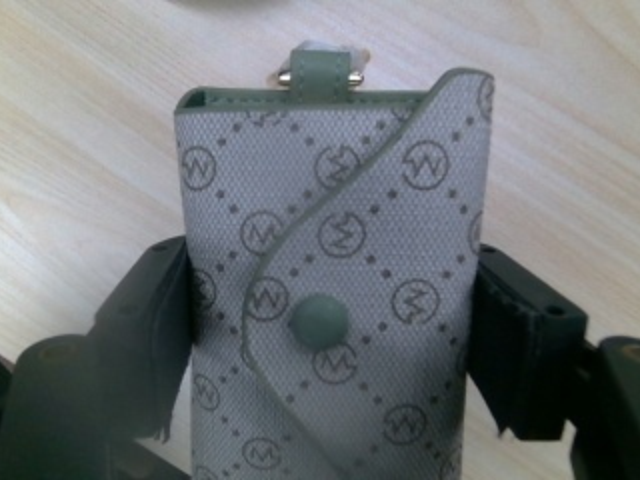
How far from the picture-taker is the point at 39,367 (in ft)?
0.192

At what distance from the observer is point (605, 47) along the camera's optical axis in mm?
165

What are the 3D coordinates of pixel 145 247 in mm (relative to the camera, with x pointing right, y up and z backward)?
(-75, -3, -181)

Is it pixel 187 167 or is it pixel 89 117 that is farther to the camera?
pixel 89 117

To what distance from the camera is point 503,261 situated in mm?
86

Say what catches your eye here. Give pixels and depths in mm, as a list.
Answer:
- grey key pouch (337,291): 72 mm

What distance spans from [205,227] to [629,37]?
6.78 inches

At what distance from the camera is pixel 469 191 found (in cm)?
6.9

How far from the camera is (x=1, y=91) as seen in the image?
0.540 ft

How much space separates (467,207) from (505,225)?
0.121m

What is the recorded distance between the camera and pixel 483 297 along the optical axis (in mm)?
80

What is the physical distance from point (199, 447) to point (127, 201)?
122 millimetres

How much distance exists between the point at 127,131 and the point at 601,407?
17.1 centimetres

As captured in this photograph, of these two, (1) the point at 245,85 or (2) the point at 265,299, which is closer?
(2) the point at 265,299

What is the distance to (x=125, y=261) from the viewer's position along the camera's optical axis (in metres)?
0.182

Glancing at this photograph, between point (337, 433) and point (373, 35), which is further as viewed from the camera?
point (373, 35)

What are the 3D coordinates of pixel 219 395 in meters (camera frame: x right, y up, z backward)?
(-0.019, -0.029, -0.079)

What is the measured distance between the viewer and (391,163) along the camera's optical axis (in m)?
0.066
